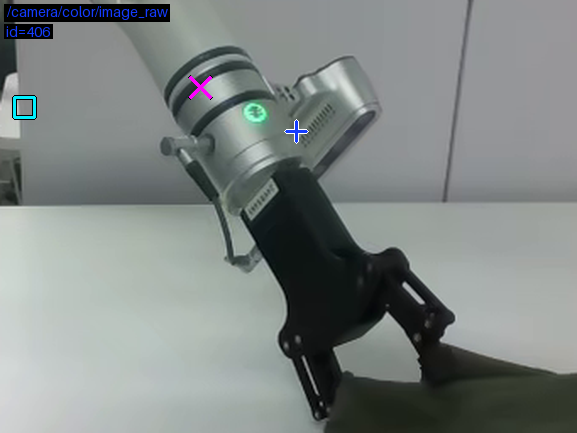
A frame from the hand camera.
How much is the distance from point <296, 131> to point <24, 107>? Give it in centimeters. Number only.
39
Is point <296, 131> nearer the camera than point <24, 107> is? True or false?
True.
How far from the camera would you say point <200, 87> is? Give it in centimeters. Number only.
57
